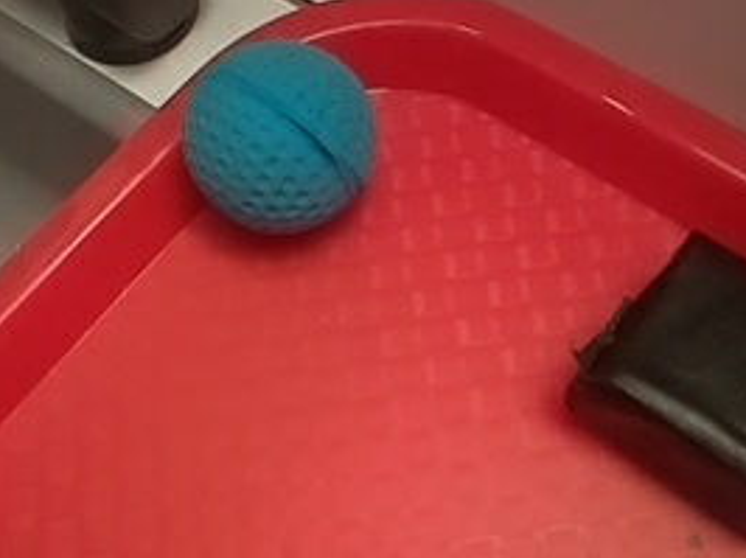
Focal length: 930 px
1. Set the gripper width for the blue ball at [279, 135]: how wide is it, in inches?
around 1.5 in
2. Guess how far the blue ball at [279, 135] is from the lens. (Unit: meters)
around 0.182 m
